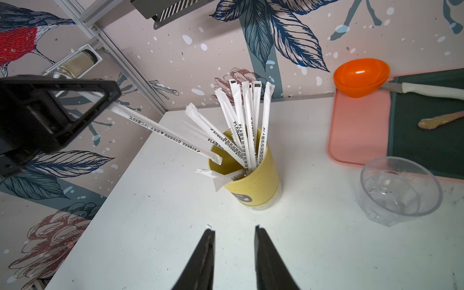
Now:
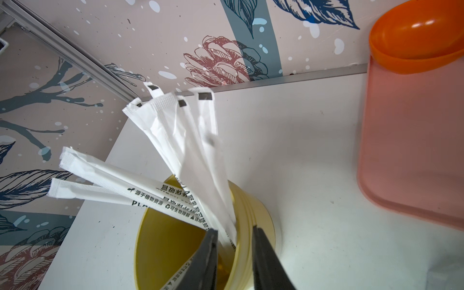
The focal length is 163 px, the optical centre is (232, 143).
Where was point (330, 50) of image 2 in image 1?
[314, 83]
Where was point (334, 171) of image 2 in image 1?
[314, 149]
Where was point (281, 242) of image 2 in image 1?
[281, 189]
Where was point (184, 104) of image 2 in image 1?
[250, 86]
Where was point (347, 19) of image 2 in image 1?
[322, 66]
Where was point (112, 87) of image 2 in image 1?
[150, 97]
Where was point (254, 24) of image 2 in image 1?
[267, 63]
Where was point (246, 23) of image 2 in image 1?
[262, 62]
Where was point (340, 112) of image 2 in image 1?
[319, 117]
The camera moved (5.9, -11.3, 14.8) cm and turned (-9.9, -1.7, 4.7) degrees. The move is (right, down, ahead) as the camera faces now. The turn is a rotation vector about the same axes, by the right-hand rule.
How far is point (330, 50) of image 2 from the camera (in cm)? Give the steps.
Match in image 1: (314, 83)
Lens distortion: small, but non-square pixels can throw off triangulation
Estimated depth ≈ 32.6 cm
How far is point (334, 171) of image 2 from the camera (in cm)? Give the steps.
Match in image 1: (314, 149)
Lens distortion: small
With the camera's turn undone = (314, 149) rotated by (9.9, 1.7, -4.7) degrees = (320, 113)
Shift in y = 113 - 171 = -58 px
Pixels from centre = 113 - 143 = -30 px
Depth = (focal length · move down - pixels from centre · move ahead) / shift = (163 · (-11.3) - (-30) · 14.8) / (-58) = (-1841.9 - (-444)) / (-58) = -1397.9 / (-58) = 24.1 cm
